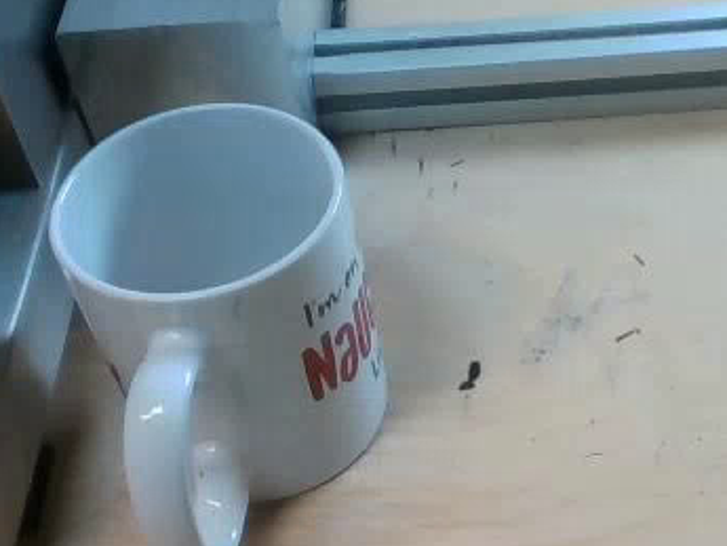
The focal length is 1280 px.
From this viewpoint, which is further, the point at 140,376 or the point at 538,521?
the point at 538,521

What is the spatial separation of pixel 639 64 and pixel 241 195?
0.588 feet

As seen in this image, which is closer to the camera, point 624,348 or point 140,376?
point 140,376

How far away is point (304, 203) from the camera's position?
0.40m

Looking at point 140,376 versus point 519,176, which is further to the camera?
point 519,176

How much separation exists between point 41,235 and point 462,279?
144 millimetres

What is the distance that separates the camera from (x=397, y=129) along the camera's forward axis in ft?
1.75

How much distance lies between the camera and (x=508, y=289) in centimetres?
46.3

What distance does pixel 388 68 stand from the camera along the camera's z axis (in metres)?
0.51

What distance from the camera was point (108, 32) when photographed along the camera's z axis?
18.06 inches

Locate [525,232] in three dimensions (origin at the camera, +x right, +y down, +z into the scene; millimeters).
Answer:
(61, -15, 482)

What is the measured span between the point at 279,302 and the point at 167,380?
3.6 centimetres

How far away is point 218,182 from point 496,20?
0.21 metres

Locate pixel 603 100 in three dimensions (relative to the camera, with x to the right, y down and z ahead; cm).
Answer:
(9.6, -7.0, 51.6)

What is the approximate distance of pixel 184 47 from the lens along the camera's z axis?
0.46m

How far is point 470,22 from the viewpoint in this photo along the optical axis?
1.732 ft

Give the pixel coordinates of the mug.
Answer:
(222,310)

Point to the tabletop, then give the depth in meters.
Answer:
(654, 353), 0.432 meters

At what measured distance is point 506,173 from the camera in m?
0.51
